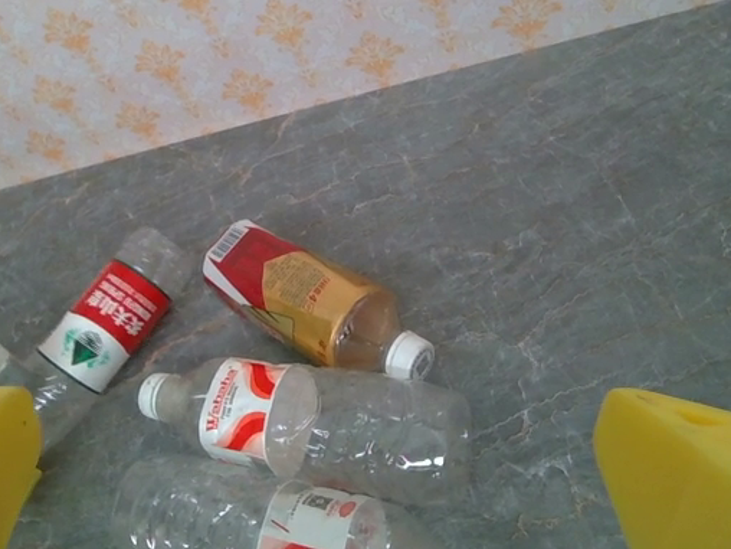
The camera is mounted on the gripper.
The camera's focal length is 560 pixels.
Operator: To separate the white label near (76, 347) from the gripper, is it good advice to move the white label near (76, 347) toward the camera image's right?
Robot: no
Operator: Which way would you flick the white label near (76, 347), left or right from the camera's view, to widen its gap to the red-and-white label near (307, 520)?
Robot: left
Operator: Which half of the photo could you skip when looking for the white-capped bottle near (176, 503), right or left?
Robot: right
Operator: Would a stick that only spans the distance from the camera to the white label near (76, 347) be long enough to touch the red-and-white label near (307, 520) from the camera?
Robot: yes
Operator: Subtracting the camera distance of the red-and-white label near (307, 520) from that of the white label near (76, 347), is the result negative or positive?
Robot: positive
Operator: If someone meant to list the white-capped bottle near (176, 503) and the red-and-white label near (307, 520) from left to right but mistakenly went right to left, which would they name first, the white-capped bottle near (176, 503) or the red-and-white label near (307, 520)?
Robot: the red-and-white label
